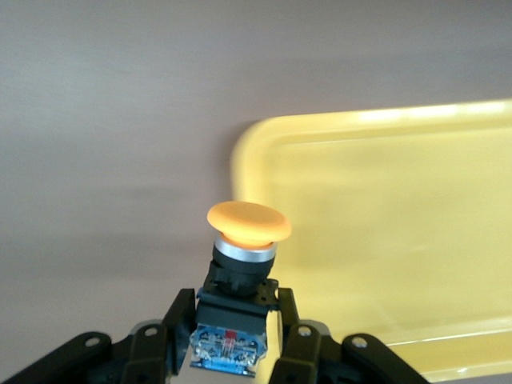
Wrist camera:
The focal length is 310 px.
**Find the true width of the yellow-capped button.
1. 2.5 inches
2. 0.8 inches
3. 1.4 inches**
3

**Check which of the yellow tray and the yellow-capped button is farther from the camera.
1. the yellow-capped button
2. the yellow tray**
2

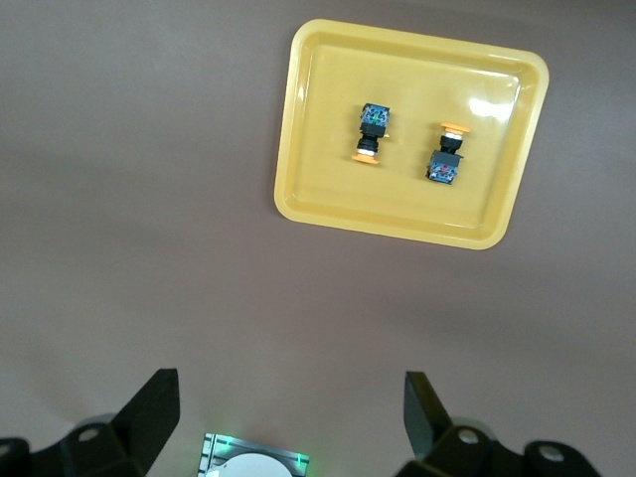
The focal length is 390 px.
**Find the true width of the yellow tray.
1. 7.2 inches
2. 13.1 inches**
2

